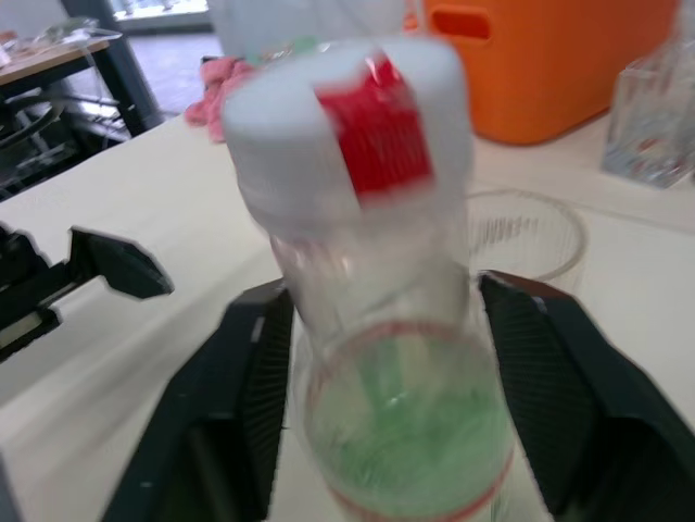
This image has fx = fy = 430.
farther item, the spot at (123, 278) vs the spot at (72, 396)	the spot at (72, 396)
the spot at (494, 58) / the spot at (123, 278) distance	342 mm
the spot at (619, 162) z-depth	344 mm
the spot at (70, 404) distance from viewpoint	274 mm
